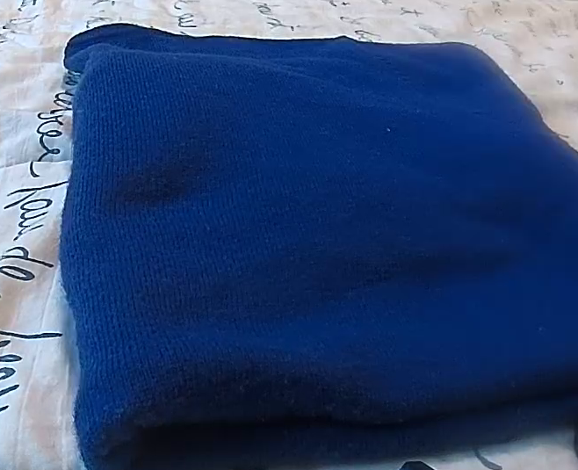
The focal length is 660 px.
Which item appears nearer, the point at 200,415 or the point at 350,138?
the point at 200,415

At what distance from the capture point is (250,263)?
7.17 inches

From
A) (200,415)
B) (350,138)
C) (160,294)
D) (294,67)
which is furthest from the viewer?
(294,67)

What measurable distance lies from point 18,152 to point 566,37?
0.545 metres

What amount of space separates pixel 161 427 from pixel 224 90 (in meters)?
0.154

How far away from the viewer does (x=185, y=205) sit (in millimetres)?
200

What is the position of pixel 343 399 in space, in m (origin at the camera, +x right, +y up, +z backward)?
(0.013, -0.038, -0.151)

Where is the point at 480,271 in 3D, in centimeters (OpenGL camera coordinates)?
(6.1, -1.0, -20.1)

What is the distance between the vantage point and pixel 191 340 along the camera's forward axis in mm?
150

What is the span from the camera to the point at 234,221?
0.641ft

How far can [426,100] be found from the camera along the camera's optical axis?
0.293m

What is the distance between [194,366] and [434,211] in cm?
10.9

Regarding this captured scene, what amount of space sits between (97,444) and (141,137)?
122 mm

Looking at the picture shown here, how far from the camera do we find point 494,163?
0.245 m

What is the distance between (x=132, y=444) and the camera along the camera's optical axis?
135 millimetres

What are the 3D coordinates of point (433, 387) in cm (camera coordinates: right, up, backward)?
(3.7, -3.7, -15.9)

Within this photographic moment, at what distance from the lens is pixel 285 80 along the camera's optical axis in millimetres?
270

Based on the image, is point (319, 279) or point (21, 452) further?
point (319, 279)

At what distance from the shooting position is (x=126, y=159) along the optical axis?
0.695ft

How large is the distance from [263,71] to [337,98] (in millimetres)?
33

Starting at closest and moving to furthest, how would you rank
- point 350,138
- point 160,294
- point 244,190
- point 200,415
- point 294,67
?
point 200,415, point 160,294, point 244,190, point 350,138, point 294,67

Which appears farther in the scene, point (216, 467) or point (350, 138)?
point (350, 138)

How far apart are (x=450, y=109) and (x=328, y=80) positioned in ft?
0.184
